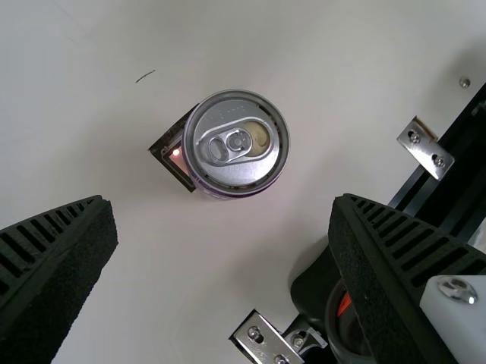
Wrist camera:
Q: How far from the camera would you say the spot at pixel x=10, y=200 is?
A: Approximately 26.9 centimetres.
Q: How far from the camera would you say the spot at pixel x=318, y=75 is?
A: Approximately 32.6 centimetres.
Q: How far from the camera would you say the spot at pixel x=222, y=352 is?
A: Approximately 28.4 centimetres.
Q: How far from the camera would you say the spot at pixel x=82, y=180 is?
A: Approximately 28.0 centimetres.
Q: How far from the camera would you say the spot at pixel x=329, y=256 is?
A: Approximately 29.5 centimetres.
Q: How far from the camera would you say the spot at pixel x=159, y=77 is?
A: Approximately 29.9 centimetres.
